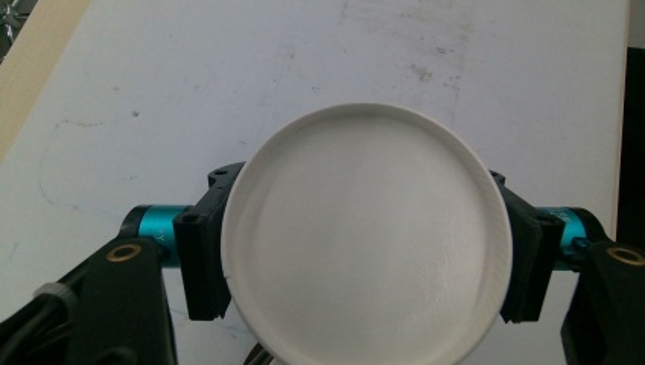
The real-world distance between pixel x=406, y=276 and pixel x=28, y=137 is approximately 35 cm.
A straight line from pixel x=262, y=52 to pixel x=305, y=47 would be 4 cm long.
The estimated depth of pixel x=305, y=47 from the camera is 31 cm.
